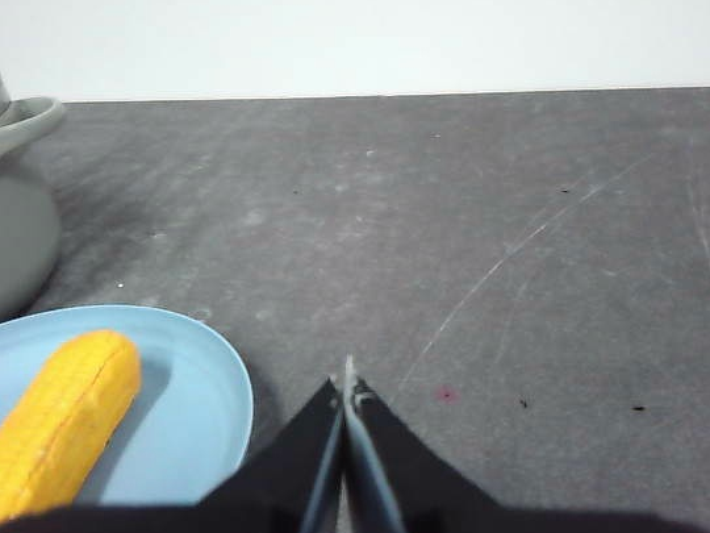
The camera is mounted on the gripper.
pixel of the corn	x=47, y=450
the point at x=676, y=494 camera range	24.5 cm
the plate @ x=197, y=399 depth	29.9 cm
dist the point at x=464, y=173 to the point at x=207, y=167	24.9 cm
